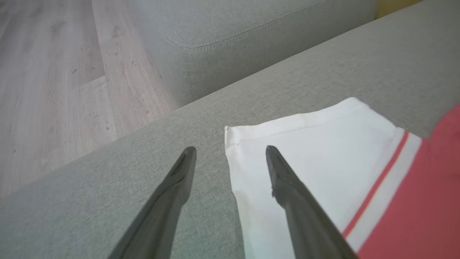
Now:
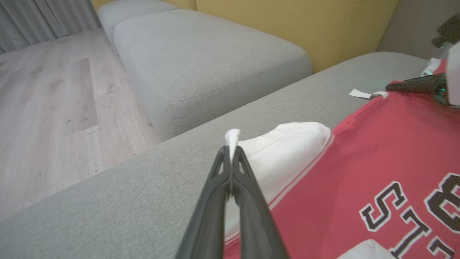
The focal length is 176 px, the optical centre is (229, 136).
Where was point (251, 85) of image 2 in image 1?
[294, 27]
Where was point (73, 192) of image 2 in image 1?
[59, 183]
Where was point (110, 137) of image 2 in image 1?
[119, 91]
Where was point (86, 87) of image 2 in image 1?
[89, 30]
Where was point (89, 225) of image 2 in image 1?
[76, 242]
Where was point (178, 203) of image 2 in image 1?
[201, 225]
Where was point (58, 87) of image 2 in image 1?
[60, 31]
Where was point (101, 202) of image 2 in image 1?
[91, 205]
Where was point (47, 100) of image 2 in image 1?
[51, 47]
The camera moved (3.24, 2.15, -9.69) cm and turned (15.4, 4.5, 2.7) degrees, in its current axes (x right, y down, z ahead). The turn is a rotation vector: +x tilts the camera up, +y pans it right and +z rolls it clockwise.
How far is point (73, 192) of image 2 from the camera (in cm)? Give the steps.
In image 1: (59, 183)
Lens distortion: too large to triangulate
Depth by eye: about 24.0 cm
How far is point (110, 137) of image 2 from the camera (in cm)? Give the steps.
In image 1: (119, 91)
Lens distortion: small
With the camera's turn undone = (119, 91) rotated by (-15.4, -4.5, -2.7) degrees = (101, 144)
Shift in x = 101 - 110 = -9 px, too small to triangulate
Depth by eye: about 83.4 cm
